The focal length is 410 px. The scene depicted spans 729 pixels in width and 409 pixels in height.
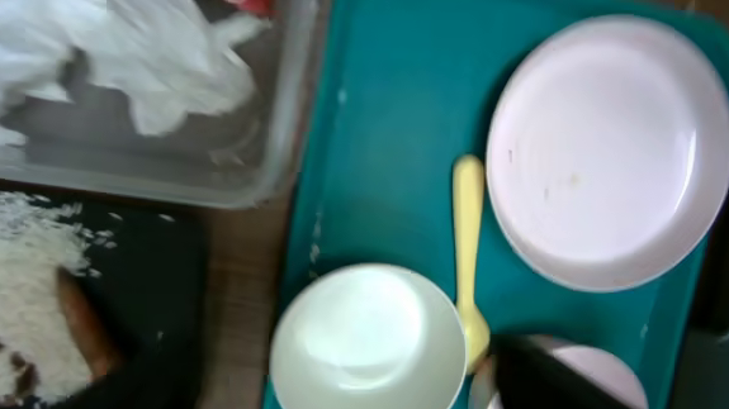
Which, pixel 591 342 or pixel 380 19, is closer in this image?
pixel 380 19

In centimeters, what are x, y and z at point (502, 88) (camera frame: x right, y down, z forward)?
(9.8, -8.3, 29.5)

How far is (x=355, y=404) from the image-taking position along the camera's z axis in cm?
28.4

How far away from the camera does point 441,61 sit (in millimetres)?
287

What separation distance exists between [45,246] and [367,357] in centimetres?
22.7

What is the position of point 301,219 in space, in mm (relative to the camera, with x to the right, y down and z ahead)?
(-43, 10, 278)

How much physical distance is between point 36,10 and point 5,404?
0.249 meters

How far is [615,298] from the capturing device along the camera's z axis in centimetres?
32.6

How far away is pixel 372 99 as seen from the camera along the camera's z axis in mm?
282

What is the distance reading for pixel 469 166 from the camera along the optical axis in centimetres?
29.2

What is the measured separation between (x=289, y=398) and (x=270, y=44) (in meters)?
0.225

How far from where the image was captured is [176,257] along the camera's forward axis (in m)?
0.272

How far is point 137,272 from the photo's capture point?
10.58 inches

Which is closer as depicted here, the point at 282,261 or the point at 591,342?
the point at 282,261

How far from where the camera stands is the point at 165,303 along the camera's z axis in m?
0.274

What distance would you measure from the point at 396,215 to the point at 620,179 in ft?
0.570

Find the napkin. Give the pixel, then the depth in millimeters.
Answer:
(98, 46), 230 millimeters

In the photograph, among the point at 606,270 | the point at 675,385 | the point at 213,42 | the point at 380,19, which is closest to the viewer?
the point at 213,42
